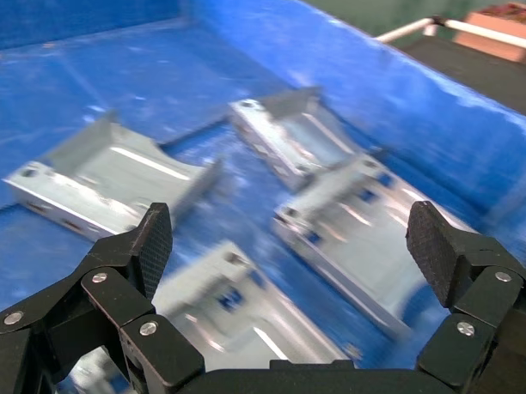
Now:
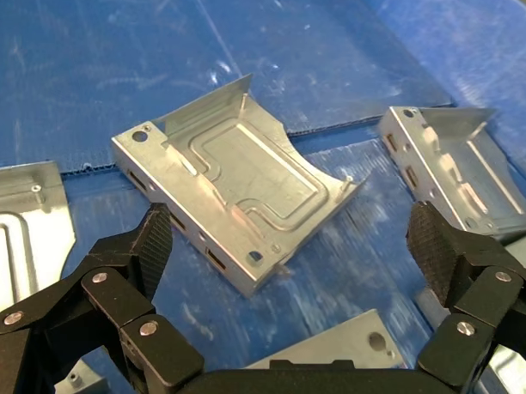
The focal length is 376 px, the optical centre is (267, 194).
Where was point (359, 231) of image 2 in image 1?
[225, 198]
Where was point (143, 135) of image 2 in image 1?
[34, 172]
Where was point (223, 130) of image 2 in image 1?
[103, 154]
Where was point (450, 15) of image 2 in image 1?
[269, 25]
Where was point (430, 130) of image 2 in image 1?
[267, 112]
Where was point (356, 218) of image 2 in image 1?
[222, 190]
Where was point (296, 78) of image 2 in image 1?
[159, 102]
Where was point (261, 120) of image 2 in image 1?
[134, 140]
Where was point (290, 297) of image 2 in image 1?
[175, 255]
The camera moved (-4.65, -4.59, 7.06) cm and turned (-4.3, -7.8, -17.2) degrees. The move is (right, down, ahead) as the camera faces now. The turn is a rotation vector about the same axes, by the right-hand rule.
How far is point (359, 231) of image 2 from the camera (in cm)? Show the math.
Same point in image 1: (225, 198)
Lens distortion: small
Without the rotation = (225, 198) rotated by (4.3, 7.8, 17.2) degrees = (280, 165)
Shift in x = 280 - 359 = -79 px
Pixels from centre = 280 - 267 = 13 px
Depth = (focal length × move right - pixels from centre × move ahead) / shift = (376 × (-4.65) - 13 × 7.06) / (-79) = (-1748.4 - 91.78) / (-79) = -1840.18 / (-79) = 23.3 cm
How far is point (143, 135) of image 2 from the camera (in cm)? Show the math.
Same point in image 1: (34, 172)
Lens distortion: small
Without the rotation = (34, 172) rotated by (4.3, 7.8, 17.2) degrees = (116, 89)
Shift in y = 89 - 135 = -46 px
Pixels from centre = 89 - 194 = -105 px
Depth = (focal length × move down - pixels from centre × move ahead) / shift = (376 × (-4.59) - (-105) × 7.06) / (-46) = (-1725.84 - (-741.3)) / (-46) = -984.54 / (-46) = 21.4 cm
